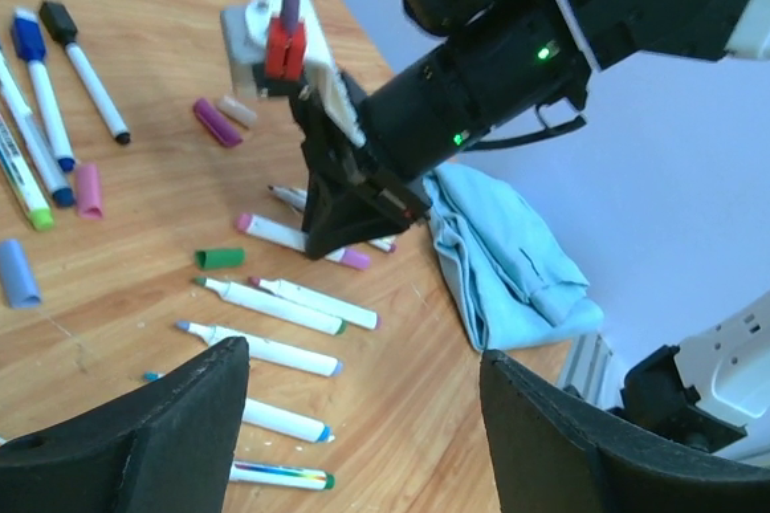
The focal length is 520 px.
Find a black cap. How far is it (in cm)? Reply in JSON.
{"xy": [55, 15], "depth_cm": 31.8}
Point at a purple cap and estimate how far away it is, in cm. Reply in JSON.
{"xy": [21, 292], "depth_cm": 22.8}
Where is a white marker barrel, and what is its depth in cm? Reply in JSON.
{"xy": [264, 302], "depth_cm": 32.5}
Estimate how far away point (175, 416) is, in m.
0.09
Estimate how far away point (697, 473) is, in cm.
6.1
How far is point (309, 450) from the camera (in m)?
0.30
